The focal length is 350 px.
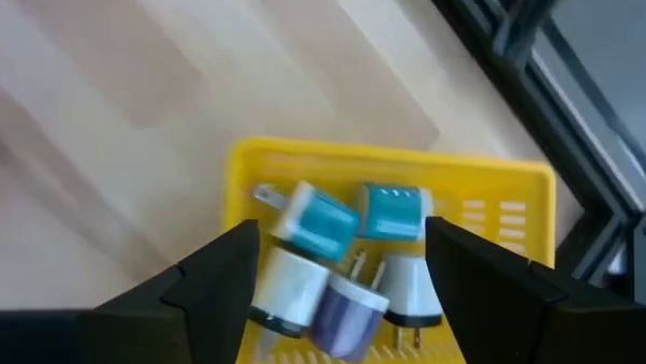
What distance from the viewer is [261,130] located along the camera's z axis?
0.19 metres

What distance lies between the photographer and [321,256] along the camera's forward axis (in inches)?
6.33

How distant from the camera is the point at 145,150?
173 millimetres

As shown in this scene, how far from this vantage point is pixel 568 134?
0.23m

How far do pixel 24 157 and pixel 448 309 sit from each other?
7.45 inches

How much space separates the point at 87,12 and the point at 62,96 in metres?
0.04

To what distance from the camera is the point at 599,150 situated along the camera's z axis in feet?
0.77

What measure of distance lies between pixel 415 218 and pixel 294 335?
3.31 inches

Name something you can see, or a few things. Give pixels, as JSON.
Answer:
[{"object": "yellow mesh tray", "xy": [388, 164]}]

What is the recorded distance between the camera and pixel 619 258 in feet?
0.77

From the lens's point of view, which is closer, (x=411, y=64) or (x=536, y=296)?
(x=536, y=296)

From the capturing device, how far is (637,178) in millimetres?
249

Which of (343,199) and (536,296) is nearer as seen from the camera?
(536,296)

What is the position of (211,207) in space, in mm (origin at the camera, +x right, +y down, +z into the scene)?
(-58, 13, 181)

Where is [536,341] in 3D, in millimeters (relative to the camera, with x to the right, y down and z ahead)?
(38, 28, 63)

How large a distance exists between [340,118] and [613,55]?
0.23m

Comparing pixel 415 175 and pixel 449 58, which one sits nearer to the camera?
pixel 415 175

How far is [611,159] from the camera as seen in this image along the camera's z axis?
0.24 metres
